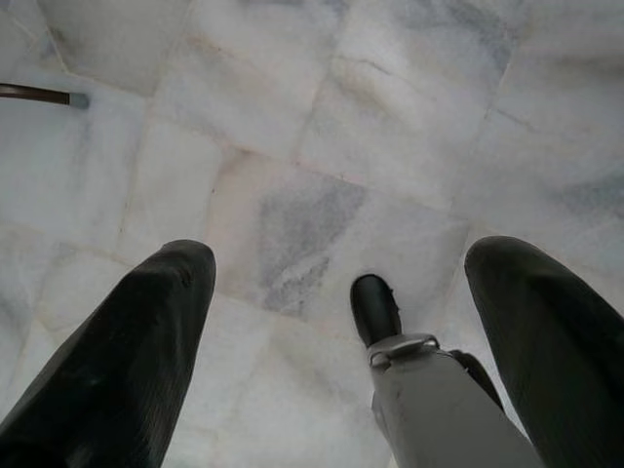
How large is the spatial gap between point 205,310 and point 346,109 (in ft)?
1.979

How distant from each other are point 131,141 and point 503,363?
2.317 feet

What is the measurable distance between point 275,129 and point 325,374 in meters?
0.412

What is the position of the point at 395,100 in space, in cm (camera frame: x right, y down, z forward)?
(12.9, -21.8, 64.7)

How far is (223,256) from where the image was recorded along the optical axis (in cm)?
65.9

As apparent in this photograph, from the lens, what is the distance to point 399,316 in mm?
642

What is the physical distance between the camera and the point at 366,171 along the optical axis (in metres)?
0.649

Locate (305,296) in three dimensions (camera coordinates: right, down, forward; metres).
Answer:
(-0.017, 0.101, 0.653)

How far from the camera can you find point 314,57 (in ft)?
2.151

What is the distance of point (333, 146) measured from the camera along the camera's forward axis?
651 millimetres

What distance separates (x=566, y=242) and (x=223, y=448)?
654 millimetres

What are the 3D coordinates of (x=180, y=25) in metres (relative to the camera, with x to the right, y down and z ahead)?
(-0.228, -0.354, 0.669)

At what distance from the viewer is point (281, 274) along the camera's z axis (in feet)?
2.150

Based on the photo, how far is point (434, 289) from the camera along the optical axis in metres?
0.640

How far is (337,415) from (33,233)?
602 mm

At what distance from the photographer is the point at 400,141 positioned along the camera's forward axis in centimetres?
64.6

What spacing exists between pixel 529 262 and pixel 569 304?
0.044 feet

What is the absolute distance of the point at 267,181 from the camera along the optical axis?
65.5 cm
